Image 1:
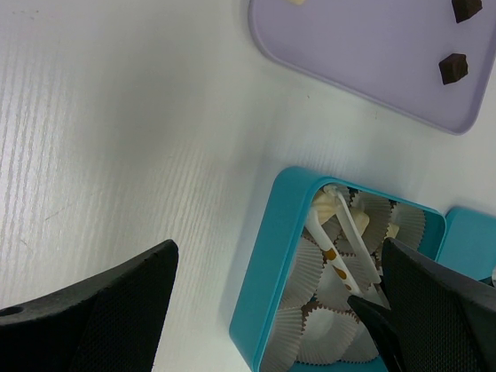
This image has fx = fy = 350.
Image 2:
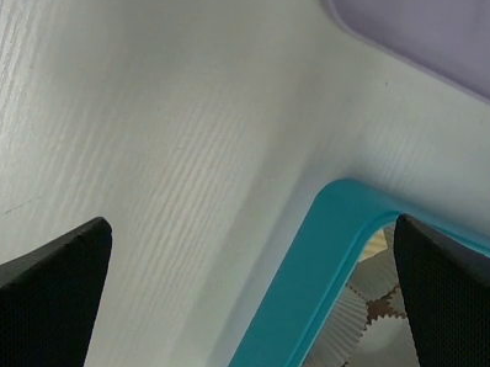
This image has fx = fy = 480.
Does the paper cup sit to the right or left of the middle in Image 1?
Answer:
right
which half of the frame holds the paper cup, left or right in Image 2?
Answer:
right
